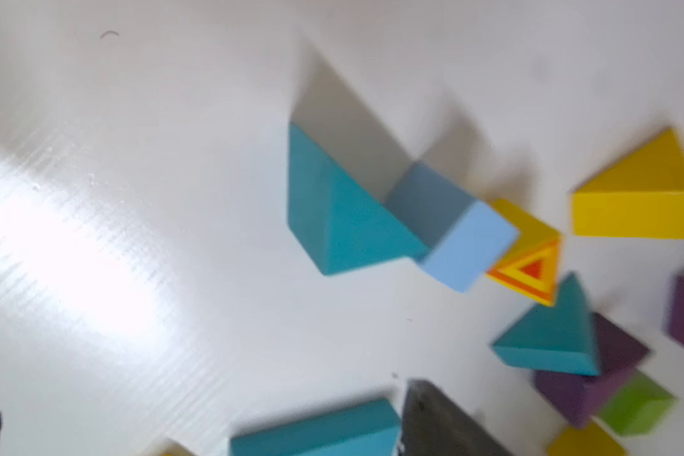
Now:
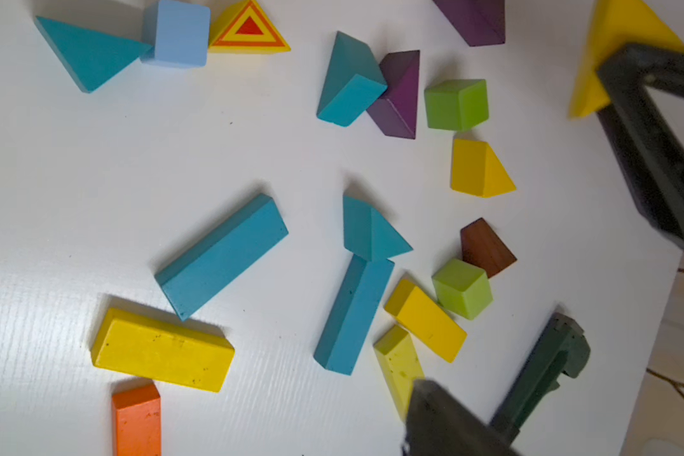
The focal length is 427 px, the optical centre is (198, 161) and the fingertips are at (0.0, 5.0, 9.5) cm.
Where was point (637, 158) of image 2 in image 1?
out of view
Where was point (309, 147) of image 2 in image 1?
[459, 371]
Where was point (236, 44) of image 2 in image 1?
[507, 280]
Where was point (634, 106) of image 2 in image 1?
out of view
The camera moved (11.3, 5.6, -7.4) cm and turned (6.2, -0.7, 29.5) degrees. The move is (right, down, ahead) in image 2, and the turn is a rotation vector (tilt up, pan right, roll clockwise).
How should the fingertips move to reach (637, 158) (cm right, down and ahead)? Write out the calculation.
Same point in image 1: out of view, so can't triangulate
Depth by eye: about 19.0 cm
Right of the camera = (x - centre x) * depth / focal length = (637 - 198) * 19.0 / 427 = 19.5 cm
Down from the camera = (y - centre y) * depth / focal length = (158 - 161) * 19.0 / 427 = -0.1 cm
Offset = (right, down, depth) - fingertips = (19.5, -0.1, 19.0) - (0.0, 5.0, 9.5) = (19.5, -5.1, 9.5) cm
Between the fingers? no
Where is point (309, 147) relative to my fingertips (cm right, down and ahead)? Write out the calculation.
Same point in image 1: (459, 371)
Lens distortion: small
Without the rotation = (459, 371) rotated by (-6.2, 0.7, -29.5) degrees = (563, 262)
Disparity in x = 563 - 309 = 254 px
Pixels from centre = 563 - 198 = 365 px
Depth = (focal length * move right - pixels from centre * move ahead) / disparity = (427 * 11.3 - 365 * (-7.4)) / 254 = (4825.1 - (-2701)) / 254 = 7526.1 / 254 = 29.6 cm
Right of the camera = (x - centre x) * depth / focal length = (309 - 198) * 29.6 / 427 = 7.7 cm
Down from the camera = (y - centre y) * depth / focal length = (147 - 161) * 29.6 / 427 = -1.0 cm
Offset = (right, down, depth) - fingertips = (7.7, -1.0, 29.6) - (0.0, 5.0, 9.5) = (7.7, -6.0, 20.1) cm
Between the fingers? no
